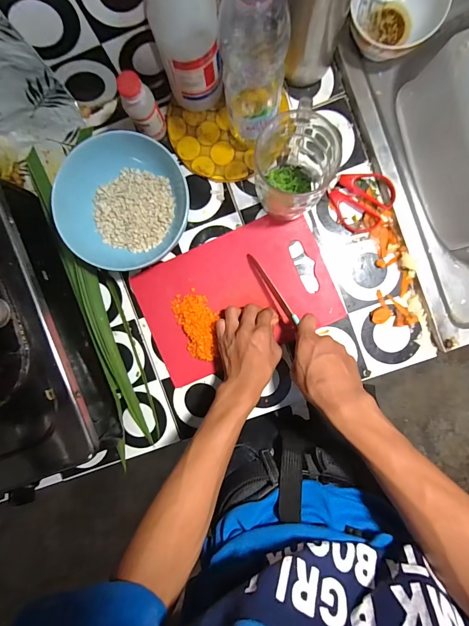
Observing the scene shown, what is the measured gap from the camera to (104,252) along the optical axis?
44.9 centimetres

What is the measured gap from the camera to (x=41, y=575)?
1.21 meters

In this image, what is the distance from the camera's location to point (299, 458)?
15.09 inches

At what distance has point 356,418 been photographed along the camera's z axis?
1.088 ft

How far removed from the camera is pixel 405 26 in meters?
0.42

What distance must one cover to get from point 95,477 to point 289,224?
1232 millimetres

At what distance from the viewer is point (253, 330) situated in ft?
1.36

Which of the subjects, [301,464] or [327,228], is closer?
[301,464]

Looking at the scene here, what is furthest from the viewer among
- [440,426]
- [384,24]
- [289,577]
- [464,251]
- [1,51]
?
[440,426]

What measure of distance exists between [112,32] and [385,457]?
55.1 centimetres

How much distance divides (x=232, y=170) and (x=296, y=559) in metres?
0.46

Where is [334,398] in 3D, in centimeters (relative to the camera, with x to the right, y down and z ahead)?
(10.9, 9.3, 35.4)

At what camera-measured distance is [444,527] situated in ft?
0.87

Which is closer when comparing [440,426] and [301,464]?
[301,464]

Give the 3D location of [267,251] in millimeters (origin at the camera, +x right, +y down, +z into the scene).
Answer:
(48, -89, 474)

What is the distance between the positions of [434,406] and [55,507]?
4.868ft

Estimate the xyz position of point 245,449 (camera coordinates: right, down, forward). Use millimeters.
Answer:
(15, 183, 436)

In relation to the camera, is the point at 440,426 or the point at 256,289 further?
the point at 440,426

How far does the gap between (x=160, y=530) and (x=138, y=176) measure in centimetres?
43.0

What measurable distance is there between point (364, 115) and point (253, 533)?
1.752 ft

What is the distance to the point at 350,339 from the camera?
18.53 inches

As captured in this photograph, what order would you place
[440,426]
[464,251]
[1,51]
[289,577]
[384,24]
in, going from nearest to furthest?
1. [289,577]
2. [1,51]
3. [384,24]
4. [464,251]
5. [440,426]

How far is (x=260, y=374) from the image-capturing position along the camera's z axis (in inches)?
16.31
